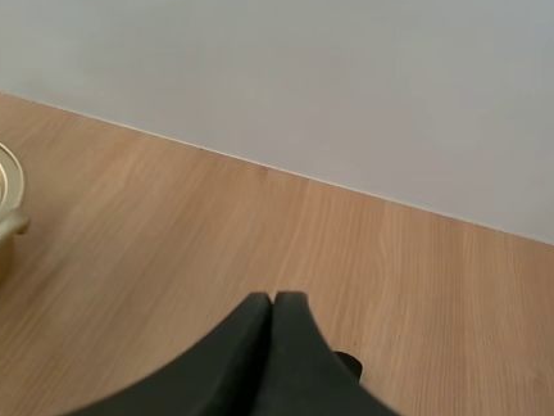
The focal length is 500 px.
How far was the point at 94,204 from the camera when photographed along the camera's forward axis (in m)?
0.460

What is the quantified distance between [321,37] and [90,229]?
0.254m

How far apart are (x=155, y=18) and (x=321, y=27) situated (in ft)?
0.497

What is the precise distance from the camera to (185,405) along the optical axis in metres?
0.064

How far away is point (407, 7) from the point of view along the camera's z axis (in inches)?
14.88

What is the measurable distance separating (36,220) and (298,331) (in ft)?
1.311

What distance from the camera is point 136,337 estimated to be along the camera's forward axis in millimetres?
372

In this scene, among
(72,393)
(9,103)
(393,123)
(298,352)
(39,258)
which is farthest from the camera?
(9,103)

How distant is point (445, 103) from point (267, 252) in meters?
0.205

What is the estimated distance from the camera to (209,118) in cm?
50.7

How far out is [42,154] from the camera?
49.9 centimetres

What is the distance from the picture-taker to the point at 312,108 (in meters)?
0.465

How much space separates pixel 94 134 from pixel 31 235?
0.471 feet

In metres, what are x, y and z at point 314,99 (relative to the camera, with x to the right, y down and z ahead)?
(0.036, -0.101, 0.458)

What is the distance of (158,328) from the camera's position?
37.9cm

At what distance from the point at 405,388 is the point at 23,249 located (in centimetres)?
31.3

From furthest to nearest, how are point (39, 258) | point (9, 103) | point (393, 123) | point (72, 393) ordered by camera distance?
point (9, 103) → point (393, 123) → point (39, 258) → point (72, 393)

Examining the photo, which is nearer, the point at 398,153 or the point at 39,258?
the point at 39,258

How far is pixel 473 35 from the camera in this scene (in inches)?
14.85

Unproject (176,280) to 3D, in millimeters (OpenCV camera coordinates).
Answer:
(-79, 57, 411)

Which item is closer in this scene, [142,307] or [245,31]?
[142,307]

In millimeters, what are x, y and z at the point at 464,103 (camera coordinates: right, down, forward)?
(165, -92, 418)
